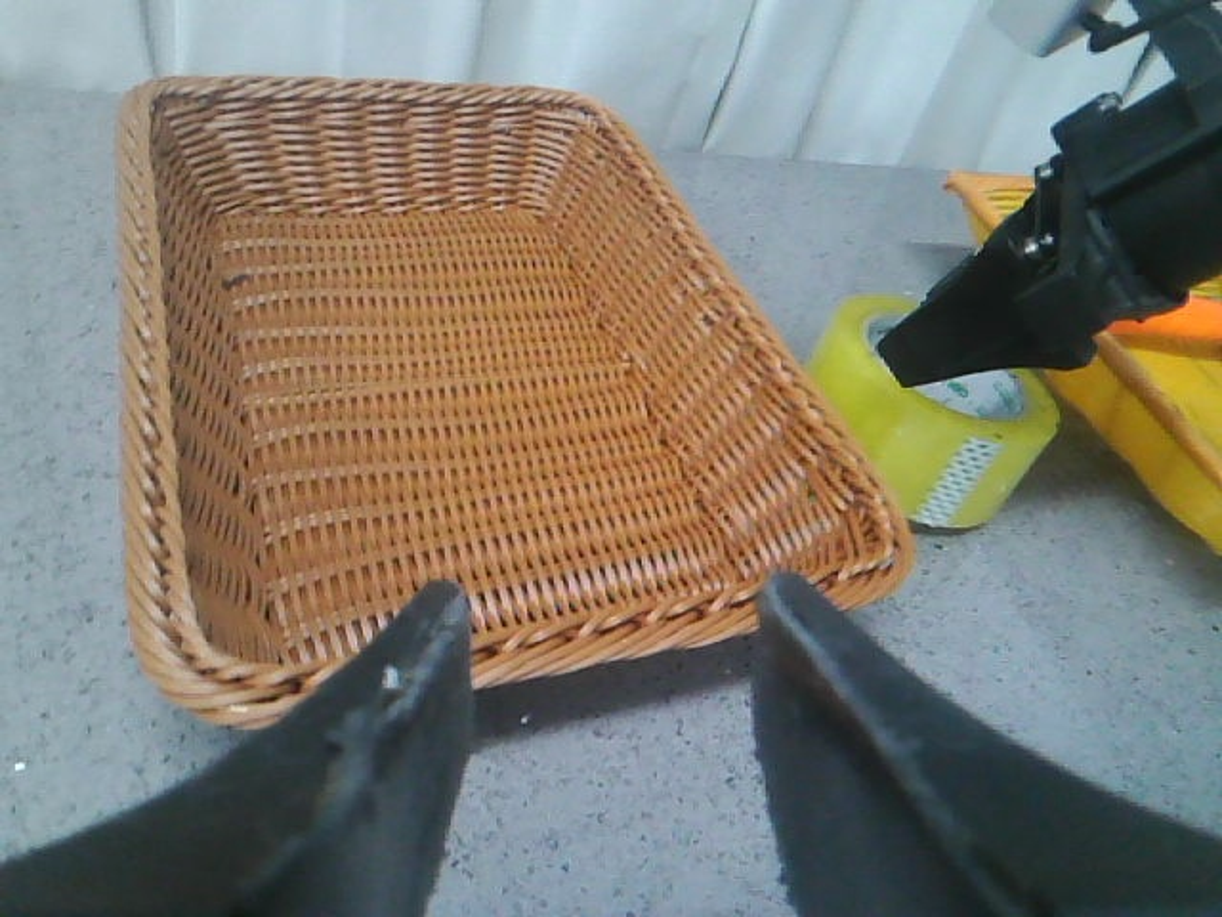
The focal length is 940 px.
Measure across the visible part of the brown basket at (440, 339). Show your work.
True size ≈ 23.2 cm
Edge pixels: (124, 404), (807, 388)
Size in pixels = √((807 - 124)² + (404 - 388)²) = 683 px
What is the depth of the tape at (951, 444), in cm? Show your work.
True size ≈ 9.8 cm
Edge pixels: (814, 352), (1020, 476)
Size in pixels = √((1020 - 814)² + (476 - 352)²) = 240 px
Depth = focal length × true size / size in pixels = 940 × 9.8 / 240 = 38.4 cm
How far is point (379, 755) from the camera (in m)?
0.072
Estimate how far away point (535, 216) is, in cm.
50.9
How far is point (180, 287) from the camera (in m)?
0.353
